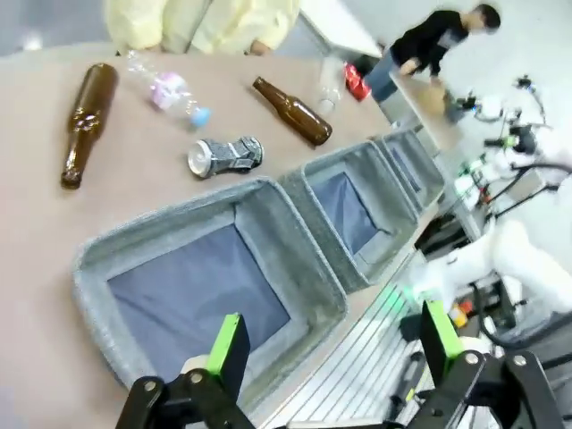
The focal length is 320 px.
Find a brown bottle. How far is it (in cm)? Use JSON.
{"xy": [292, 111], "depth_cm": 61.5}
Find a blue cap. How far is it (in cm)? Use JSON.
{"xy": [199, 118], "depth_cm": 46.0}
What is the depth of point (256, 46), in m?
0.759
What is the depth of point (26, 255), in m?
0.260
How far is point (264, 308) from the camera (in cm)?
43.2
